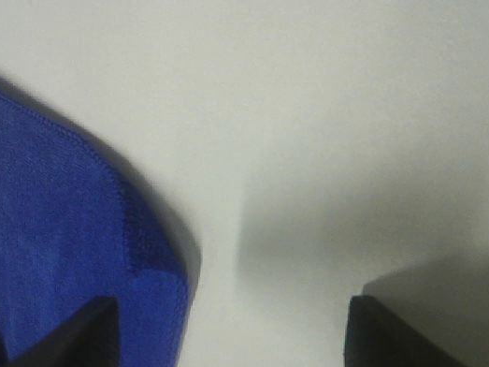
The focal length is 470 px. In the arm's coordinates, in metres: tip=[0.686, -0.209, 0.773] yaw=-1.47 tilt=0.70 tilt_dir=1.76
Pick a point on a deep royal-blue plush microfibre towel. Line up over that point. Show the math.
Deep royal-blue plush microfibre towel: at (43, 229)
Where the gripper would land: (298, 279)
Error right in the image ≈ -0.131 m
Error up in the image ≈ -0.023 m, ignoring height (the point only appears above the landing spot because of the viewpoint)
Image right, in the arm's axes = (cos(yaw), sin(yaw)) = (cos(-1.47), sin(-1.47)) = (0.101, -0.995)
Image up, in the arm's axes = (-sin(yaw), cos(yaw)) = (0.995, 0.101)
Move = error right · image right + error up · image up = -0.131 · (0.101, -0.995) + (-0.023) · (0.995, 0.101) = (-0.036, 0.128) m
Target = tip + move = (0.686, -0.209) + (-0.036, 0.128) = (0.650, -0.081) m
Length of the move = √((-0.036)² + 0.128²) = 0.133 m
Lined up before moving (within 0.02 m)? 0.133 ≥ 0.02, so no
